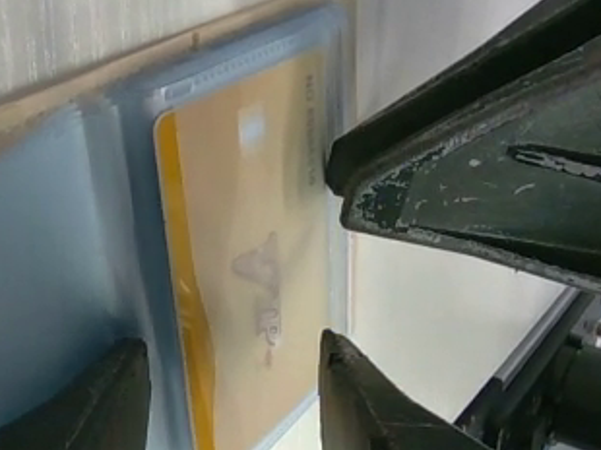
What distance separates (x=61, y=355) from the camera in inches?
5.22

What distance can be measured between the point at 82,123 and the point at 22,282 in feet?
0.094

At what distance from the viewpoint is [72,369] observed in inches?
5.34

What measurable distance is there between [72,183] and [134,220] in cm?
1.7

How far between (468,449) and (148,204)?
7.4cm

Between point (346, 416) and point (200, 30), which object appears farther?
point (200, 30)

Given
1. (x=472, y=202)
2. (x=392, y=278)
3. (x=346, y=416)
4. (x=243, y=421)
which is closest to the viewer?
(x=346, y=416)

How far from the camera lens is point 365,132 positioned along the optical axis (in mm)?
170

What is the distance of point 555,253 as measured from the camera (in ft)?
0.536

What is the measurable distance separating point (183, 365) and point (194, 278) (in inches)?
0.76

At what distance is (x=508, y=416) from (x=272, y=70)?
0.297 metres

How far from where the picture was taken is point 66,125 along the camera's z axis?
0.123m

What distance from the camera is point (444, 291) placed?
300 millimetres

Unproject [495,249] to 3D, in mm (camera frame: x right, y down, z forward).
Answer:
(40, 5, 160)

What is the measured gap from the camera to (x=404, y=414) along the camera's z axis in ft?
0.338

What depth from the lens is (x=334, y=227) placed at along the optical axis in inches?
7.76

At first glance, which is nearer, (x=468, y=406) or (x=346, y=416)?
(x=346, y=416)

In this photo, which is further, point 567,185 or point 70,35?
point 567,185

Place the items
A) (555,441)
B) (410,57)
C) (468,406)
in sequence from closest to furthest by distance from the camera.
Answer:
(410,57)
(468,406)
(555,441)

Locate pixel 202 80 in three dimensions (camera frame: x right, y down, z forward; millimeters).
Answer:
(-19, -27, 142)

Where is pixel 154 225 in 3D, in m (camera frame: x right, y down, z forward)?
(-0.028, 0.000, 0.141)

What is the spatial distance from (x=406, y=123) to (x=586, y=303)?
0.377m

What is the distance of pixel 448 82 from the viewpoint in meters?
0.167
